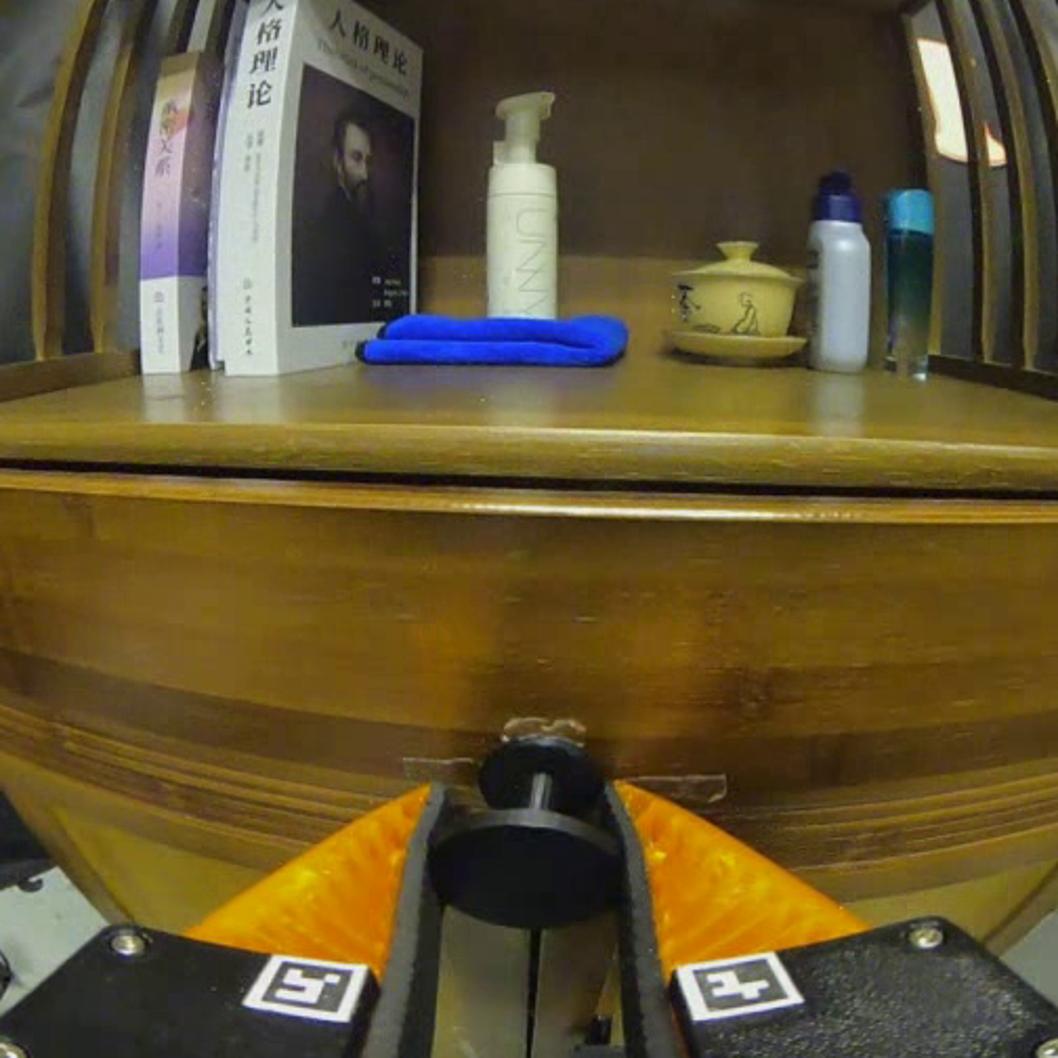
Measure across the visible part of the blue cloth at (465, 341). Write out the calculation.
True size ≈ 14.1 cm
Opposite edges: (370, 341), (624, 341)
Size in the image = 624 - 370 = 254 px
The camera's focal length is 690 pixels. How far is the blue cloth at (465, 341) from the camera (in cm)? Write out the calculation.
Depth = focal length * true size / size in the image = 690 * 14.1 / 254 = 38.3 cm
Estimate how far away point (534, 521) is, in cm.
15.4
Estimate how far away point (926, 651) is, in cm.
15.6
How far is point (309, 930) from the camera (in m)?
0.08
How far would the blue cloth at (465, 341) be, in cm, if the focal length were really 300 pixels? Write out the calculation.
Depth = focal length * true size / size in the image = 300 * 14.1 / 254 = 16.7 cm
